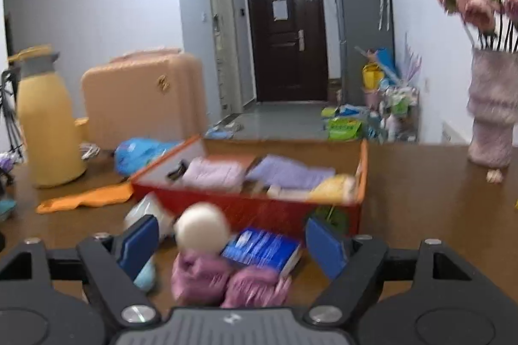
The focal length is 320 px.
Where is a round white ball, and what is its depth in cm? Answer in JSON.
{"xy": [202, 228], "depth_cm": 36.6}
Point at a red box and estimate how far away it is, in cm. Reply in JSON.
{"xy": [262, 212], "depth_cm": 38.3}
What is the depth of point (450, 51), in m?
1.227
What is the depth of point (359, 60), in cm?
287.0
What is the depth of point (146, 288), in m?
0.314
